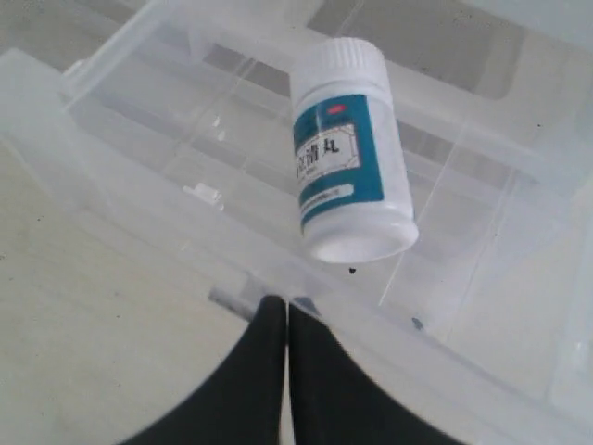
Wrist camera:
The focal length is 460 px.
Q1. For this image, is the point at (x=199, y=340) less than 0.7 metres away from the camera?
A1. Yes.

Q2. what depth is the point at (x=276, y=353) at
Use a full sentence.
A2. From where the picture was taken, the point at (x=276, y=353) is about 0.087 metres away.

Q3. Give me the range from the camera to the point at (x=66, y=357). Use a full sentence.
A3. The distance between the camera and the point at (x=66, y=357) comes out to 0.284 metres.

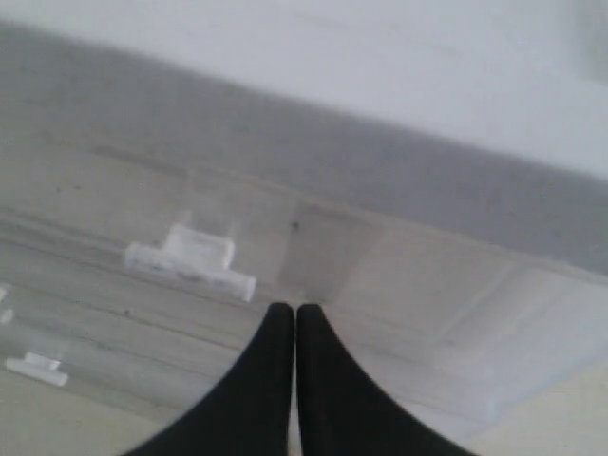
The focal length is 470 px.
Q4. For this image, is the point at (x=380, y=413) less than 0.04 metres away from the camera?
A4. No.

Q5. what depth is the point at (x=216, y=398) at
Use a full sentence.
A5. From where the picture was taken, the point at (x=216, y=398) is about 0.073 metres away.

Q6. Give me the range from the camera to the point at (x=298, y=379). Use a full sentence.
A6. The distance between the camera and the point at (x=298, y=379) comes out to 0.100 metres.

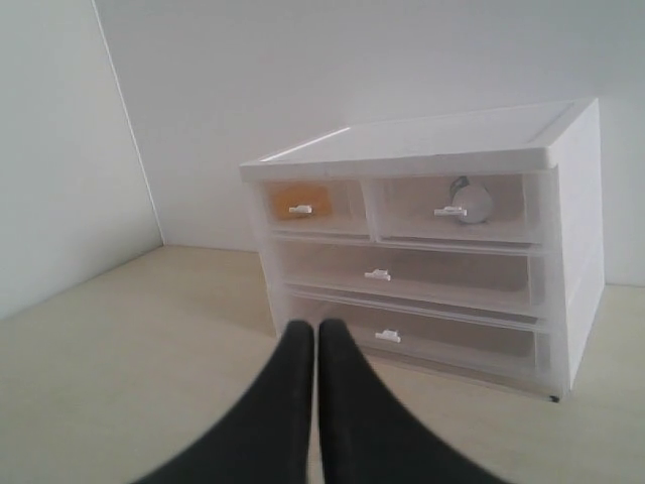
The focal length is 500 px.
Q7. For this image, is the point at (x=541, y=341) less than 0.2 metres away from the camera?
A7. No.

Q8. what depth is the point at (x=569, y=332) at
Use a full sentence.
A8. From where the picture was taken, the point at (x=569, y=332) is about 0.467 metres away.

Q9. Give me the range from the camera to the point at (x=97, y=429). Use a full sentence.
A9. The distance between the camera and the point at (x=97, y=429) comes out to 0.551 metres.

